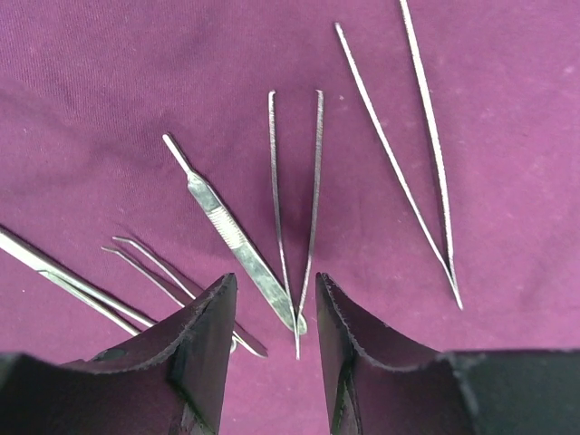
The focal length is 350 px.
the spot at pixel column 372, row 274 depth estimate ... 16.6 centimetres
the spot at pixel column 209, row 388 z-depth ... 9.6 centimetres
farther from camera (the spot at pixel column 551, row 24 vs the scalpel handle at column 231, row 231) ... the scalpel handle at column 231, row 231
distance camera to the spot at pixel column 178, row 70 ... 11.8 centimetres
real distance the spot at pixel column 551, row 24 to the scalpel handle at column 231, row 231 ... 13.5 centimetres
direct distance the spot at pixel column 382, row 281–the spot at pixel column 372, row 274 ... 0.7 centimetres
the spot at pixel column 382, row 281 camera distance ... 16.9 centimetres
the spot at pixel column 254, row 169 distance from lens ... 13.7 centimetres
